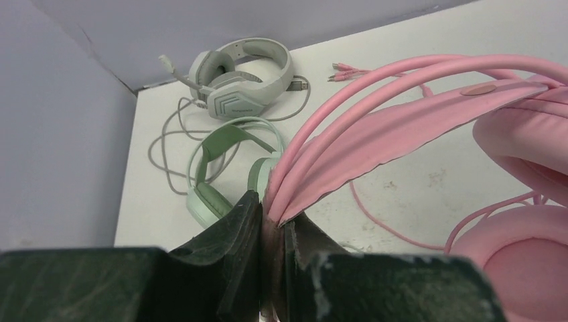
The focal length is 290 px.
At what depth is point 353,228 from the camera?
1.477ft

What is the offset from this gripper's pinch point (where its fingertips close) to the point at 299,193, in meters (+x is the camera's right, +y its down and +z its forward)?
(0.012, -0.006, -0.040)

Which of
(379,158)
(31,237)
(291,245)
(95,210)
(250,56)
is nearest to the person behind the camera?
(291,245)

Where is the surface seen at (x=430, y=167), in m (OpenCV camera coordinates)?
(0.235, 0.004, 0.458)

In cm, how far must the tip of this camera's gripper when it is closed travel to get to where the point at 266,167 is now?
27.7

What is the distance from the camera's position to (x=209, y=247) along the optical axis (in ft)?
0.256

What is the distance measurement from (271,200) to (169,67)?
45.4 centimetres

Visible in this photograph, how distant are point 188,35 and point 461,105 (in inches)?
24.46

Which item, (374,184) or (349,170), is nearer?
(349,170)

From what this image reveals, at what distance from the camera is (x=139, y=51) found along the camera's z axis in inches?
24.83

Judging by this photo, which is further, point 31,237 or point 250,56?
point 250,56

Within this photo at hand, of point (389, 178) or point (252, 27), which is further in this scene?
point (252, 27)

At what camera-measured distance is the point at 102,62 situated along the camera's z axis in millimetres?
646

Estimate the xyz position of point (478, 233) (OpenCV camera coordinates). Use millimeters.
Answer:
(147, 51, 215)

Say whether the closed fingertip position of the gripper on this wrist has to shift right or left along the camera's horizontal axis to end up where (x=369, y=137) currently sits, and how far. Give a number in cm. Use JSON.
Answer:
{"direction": "right", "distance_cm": 3.7}

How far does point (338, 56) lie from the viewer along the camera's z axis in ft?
1.973

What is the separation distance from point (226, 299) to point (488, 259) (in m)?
0.223

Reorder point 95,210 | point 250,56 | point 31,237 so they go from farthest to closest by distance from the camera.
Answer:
1. point 250,56
2. point 95,210
3. point 31,237

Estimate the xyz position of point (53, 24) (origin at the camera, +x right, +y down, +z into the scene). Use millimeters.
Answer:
(-437, -268, 548)

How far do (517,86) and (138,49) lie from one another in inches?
27.31

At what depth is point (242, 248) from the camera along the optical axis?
8.0 centimetres

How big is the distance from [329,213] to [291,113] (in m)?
0.213

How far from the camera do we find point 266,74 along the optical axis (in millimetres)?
626

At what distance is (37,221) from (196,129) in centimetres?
31.0

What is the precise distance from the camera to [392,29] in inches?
23.41

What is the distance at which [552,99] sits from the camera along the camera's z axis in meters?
0.114

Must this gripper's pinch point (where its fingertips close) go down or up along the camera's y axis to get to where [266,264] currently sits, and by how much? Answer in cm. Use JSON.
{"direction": "down", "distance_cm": 2.0}
